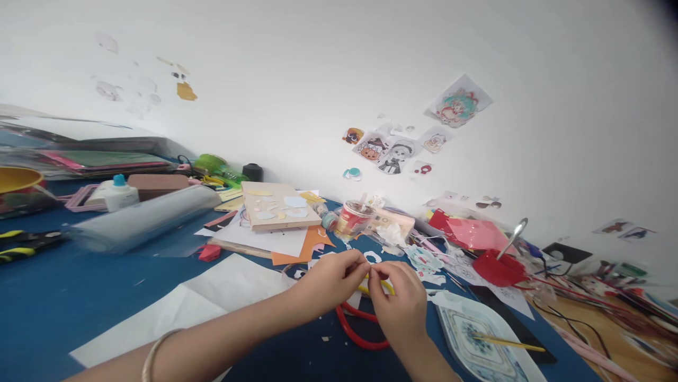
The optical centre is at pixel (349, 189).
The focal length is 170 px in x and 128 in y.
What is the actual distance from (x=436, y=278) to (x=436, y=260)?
106mm

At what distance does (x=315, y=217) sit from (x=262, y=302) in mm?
215

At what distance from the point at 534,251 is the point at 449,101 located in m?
0.74

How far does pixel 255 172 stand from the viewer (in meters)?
0.61

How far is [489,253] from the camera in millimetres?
498

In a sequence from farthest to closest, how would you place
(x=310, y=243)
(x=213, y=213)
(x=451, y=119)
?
(x=451, y=119)
(x=213, y=213)
(x=310, y=243)

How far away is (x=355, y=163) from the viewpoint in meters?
0.60

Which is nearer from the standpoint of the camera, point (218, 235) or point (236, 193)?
point (218, 235)

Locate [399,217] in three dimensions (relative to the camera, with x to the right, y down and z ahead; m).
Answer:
(0.151, 0.110, 0.506)

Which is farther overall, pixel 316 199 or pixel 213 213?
pixel 316 199

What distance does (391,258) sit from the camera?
444 millimetres

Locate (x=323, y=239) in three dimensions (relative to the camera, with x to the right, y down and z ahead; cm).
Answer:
(-6.3, 16.2, 41.4)

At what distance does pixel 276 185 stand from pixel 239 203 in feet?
0.36

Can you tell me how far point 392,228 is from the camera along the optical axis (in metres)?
0.48

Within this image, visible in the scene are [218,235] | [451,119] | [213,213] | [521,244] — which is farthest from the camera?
[521,244]

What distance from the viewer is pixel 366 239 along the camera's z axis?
19.15 inches

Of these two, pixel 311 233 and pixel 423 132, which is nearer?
pixel 311 233

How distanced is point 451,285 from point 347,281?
377 millimetres

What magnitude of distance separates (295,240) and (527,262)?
638 mm

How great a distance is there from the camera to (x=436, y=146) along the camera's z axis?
1.801 feet

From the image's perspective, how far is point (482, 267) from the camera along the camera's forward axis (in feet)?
1.64

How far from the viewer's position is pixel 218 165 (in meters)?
0.61

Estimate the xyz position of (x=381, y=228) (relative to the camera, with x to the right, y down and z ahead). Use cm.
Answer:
(9.6, 15.0, 50.3)
